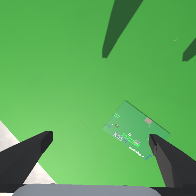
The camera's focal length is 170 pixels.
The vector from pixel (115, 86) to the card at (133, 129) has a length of 6.9 cm.
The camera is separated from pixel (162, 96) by 23.5 cm.
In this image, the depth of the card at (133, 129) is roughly 24.9 cm.
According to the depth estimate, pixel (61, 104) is 25.2 cm from the camera.
